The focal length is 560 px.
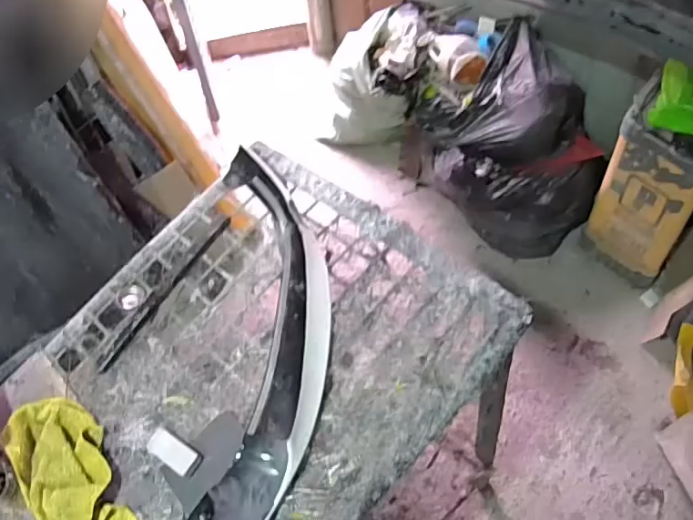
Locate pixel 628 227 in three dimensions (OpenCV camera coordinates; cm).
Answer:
(90.6, -12.6, 164.4)

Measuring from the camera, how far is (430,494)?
1.431m

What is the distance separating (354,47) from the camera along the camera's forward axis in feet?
6.631

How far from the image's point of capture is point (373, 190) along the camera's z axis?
2124mm

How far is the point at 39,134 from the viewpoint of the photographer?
1350mm

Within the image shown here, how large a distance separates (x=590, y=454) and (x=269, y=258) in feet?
3.832

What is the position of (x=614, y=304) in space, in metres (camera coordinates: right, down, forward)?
(0.919, 0.133, 1.762)

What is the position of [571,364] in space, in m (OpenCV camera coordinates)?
(0.708, 0.314, 1.632)

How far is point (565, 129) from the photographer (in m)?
1.769

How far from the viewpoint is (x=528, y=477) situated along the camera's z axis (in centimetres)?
144.1

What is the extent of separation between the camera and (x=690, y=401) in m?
1.409

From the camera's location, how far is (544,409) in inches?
61.10

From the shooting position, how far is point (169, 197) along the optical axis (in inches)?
72.38
